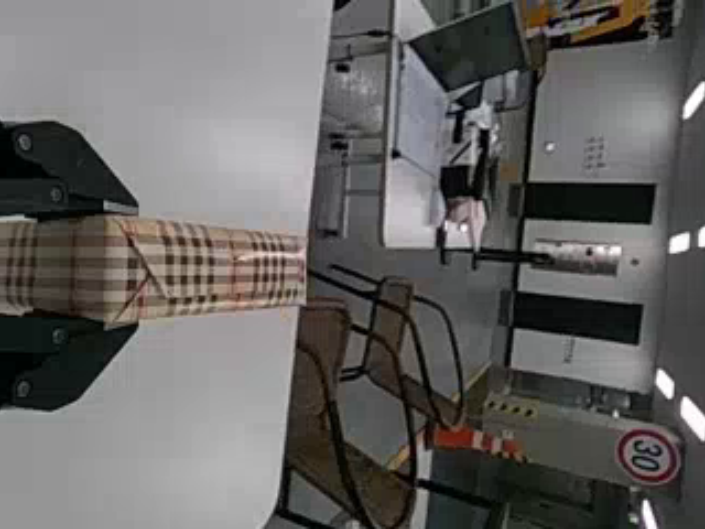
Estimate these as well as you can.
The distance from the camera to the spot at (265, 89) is 44cm.
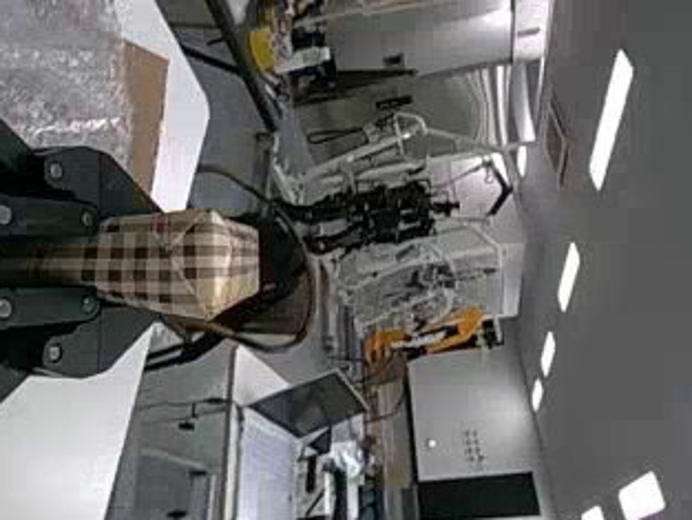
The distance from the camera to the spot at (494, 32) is 490cm.
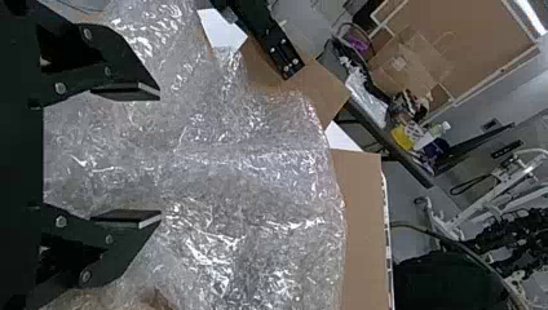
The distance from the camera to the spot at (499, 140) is 378cm.
